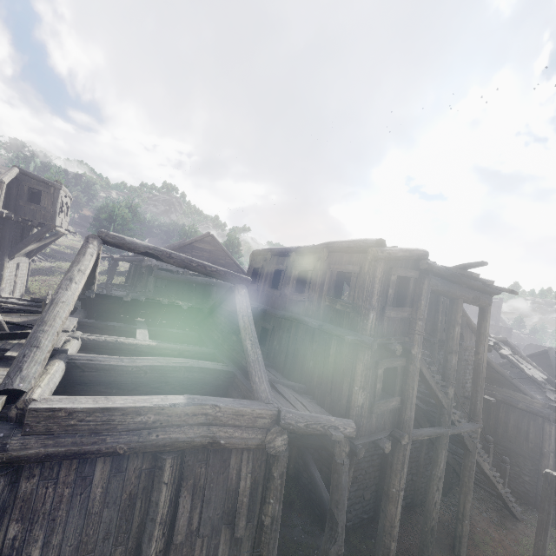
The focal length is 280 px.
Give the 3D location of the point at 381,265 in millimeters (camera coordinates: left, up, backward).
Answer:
(-3052, 370, -8172)

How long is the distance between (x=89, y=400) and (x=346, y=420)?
573cm

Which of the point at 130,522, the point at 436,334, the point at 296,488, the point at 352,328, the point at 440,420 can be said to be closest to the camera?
the point at 130,522

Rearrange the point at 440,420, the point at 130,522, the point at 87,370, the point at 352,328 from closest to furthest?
the point at 130,522
the point at 87,370
the point at 352,328
the point at 440,420

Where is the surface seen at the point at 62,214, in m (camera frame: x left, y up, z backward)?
(15.69, 4.64, -20.20)

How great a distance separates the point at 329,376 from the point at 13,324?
28.4 ft

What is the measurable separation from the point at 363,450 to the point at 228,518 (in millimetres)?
3829

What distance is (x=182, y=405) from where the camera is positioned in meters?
5.21

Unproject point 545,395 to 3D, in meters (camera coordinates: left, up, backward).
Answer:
(-15.53, -6.84, -16.16)

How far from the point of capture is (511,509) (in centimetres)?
1305

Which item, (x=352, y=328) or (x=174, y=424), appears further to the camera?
(x=352, y=328)

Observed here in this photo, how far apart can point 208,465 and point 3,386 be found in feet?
12.2

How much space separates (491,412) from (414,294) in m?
14.4

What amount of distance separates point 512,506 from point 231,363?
15.5 meters

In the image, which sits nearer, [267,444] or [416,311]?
[267,444]

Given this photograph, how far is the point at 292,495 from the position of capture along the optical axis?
1077cm

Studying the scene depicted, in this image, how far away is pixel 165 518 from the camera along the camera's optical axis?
495cm

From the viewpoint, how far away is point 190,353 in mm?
9453

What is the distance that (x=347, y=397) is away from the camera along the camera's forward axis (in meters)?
8.06

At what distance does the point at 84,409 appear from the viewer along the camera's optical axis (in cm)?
446

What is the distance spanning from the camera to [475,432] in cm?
1105

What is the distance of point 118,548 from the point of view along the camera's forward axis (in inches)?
186

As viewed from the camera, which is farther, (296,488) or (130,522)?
(296,488)
